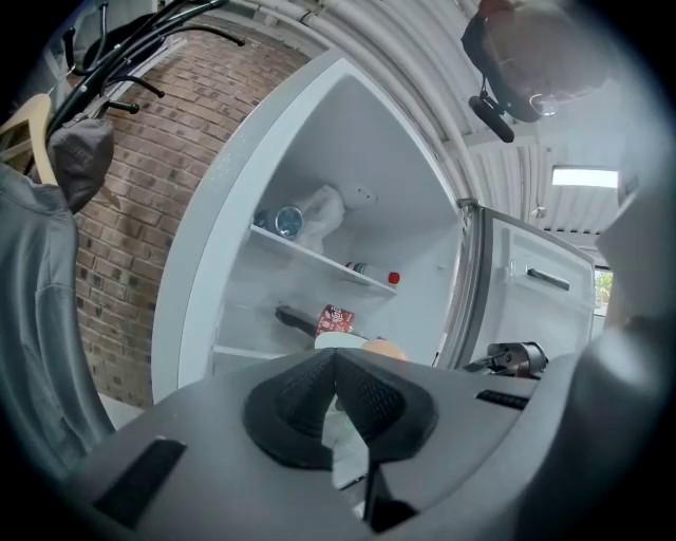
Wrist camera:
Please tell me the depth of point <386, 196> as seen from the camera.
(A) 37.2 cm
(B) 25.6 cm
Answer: A
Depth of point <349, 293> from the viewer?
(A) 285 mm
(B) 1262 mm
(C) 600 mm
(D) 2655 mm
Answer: C
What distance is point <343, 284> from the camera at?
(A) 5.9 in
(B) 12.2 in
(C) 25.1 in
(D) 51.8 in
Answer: C
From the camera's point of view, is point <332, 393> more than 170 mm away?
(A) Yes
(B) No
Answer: B
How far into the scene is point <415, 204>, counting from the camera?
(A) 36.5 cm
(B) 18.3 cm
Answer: A
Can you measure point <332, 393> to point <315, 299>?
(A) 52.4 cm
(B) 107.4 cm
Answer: A
